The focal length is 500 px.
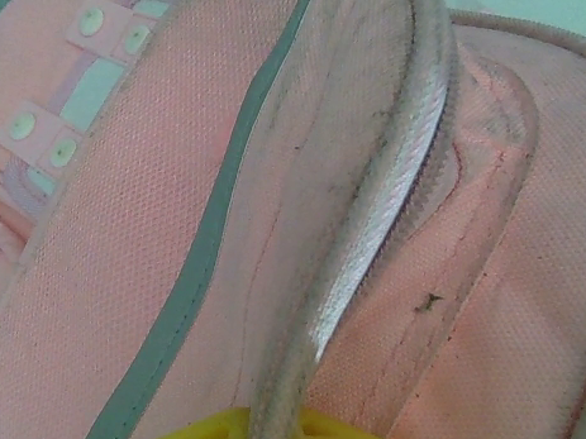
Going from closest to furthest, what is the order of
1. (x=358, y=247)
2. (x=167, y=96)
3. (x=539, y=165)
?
(x=358, y=247) → (x=539, y=165) → (x=167, y=96)

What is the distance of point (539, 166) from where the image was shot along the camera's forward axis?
10.6 cm

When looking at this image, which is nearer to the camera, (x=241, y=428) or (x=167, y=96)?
(x=241, y=428)

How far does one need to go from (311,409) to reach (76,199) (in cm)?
9.3

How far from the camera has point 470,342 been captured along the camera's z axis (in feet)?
0.32

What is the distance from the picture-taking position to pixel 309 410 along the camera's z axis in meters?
0.09

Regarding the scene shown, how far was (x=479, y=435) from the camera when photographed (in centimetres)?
9.0

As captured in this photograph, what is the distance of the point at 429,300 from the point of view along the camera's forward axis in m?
0.10

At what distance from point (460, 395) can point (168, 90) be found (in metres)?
0.11

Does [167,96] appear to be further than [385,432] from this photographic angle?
Yes

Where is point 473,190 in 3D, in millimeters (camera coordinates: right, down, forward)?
(36, -6, 102)

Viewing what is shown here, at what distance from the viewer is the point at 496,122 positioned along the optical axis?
10.8cm

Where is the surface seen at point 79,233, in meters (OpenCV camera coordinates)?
(-0.061, 0.004, 0.137)

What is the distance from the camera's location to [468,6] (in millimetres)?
360

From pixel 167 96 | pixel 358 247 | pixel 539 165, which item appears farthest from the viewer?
pixel 167 96

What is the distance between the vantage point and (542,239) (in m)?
0.10

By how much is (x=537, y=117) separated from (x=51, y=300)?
0.429ft

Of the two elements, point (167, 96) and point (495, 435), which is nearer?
point (495, 435)

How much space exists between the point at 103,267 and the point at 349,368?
0.08 metres

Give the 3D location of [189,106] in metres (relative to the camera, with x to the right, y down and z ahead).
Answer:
(-0.029, -0.032, 0.141)

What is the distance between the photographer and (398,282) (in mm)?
96

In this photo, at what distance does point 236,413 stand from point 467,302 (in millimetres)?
50

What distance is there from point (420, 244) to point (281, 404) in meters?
0.04
